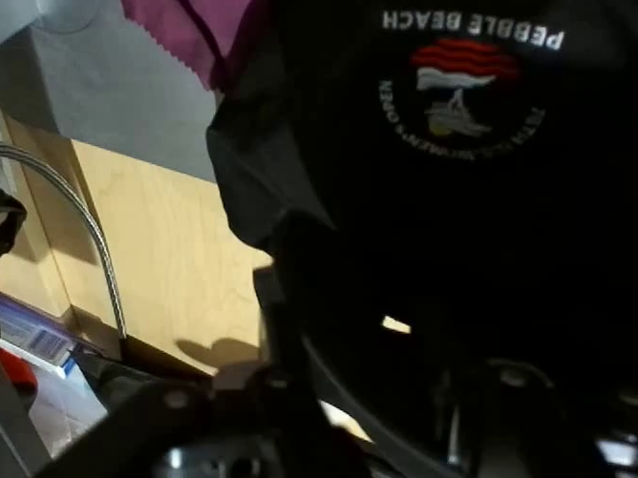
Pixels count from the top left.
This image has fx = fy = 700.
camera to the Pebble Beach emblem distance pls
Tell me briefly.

From the lens, the Pebble Beach emblem is about 235 mm away.

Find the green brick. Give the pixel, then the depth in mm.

No green brick in view, so I can't say.

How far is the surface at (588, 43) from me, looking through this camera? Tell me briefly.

From the viewpoint of this photo, the surface at (588, 43) is 217 mm away.

